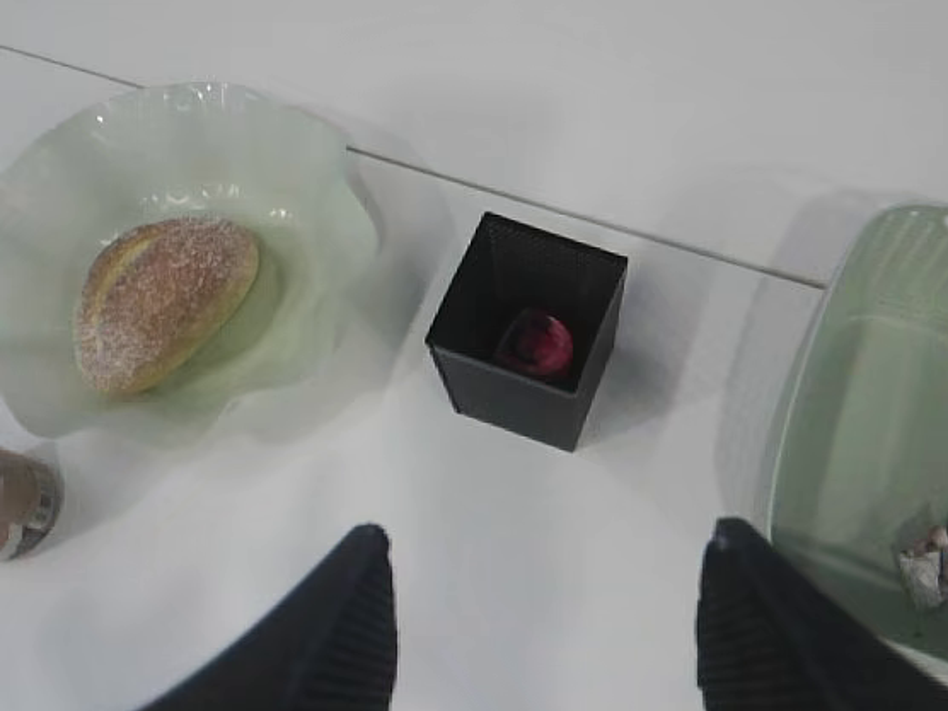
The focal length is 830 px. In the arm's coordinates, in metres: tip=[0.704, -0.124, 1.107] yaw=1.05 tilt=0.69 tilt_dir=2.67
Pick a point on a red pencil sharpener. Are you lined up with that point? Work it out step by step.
Red pencil sharpener: pixel (541, 343)
Where the gripper would land if lowered vertically: (557, 580)
Gap right in the image ≈ -0.007 m
Gap up in the image ≈ 0.126 m
Image right, in the arm's axes = (cos(yaw), sin(yaw)) = (cos(1.05), sin(1.05)) = (0.498, 0.867)
Image up, in the arm's axes = (-sin(yaw), cos(yaw)) = (-0.867, 0.498)
Move = gap right × image right + gap up × image up = -0.007 × (0.498, 0.867) + 0.126 × (-0.867, 0.498) = (-0.113, 0.057) m
Target = tip + move = (0.704, -0.124) + (-0.113, 0.057) = (0.591, -0.067) m
Length of the move = √((-0.113)² + 0.057²) = 0.127 m
Lined up (within 0.02 m)? 0.127 ≥ 0.02, so no
